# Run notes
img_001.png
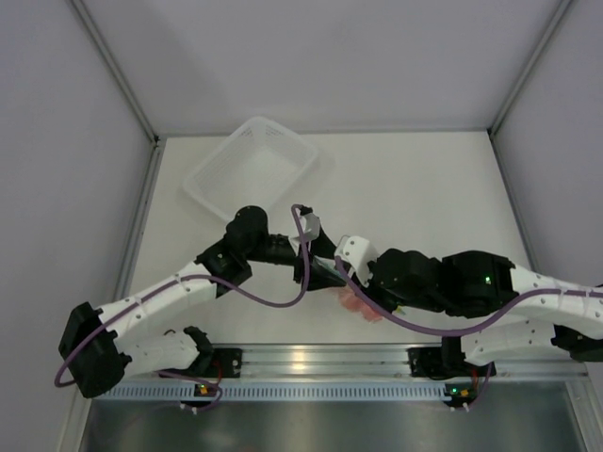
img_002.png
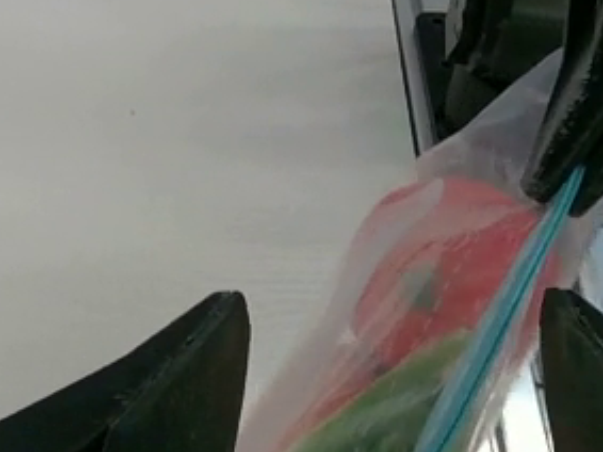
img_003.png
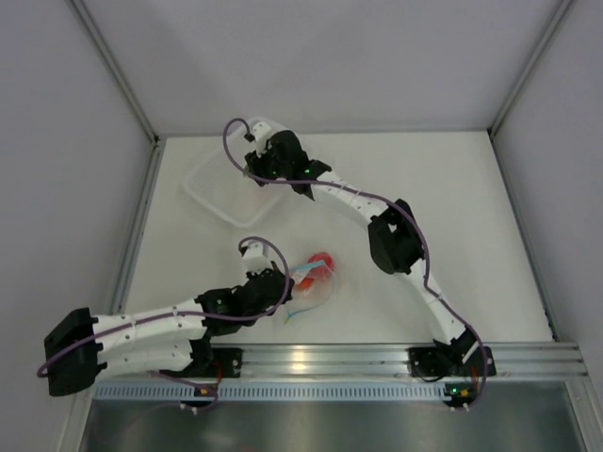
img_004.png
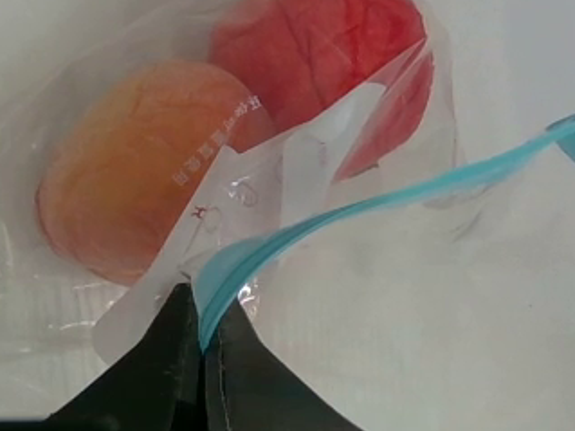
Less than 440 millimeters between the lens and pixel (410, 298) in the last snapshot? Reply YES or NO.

YES

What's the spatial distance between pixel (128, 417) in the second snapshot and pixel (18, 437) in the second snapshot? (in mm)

11

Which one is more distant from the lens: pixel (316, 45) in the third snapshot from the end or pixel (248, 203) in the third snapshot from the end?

pixel (316, 45) in the third snapshot from the end

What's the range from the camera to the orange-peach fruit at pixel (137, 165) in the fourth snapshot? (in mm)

179

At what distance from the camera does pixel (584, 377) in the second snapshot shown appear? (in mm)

113

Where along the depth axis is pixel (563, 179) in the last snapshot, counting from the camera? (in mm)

354

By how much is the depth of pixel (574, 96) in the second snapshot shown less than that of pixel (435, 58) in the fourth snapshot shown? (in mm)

152

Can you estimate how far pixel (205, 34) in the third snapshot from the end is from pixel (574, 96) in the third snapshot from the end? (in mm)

424

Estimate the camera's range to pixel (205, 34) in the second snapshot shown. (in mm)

548

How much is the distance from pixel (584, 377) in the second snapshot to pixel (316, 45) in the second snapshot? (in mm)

460

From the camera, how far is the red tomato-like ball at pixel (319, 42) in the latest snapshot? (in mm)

203

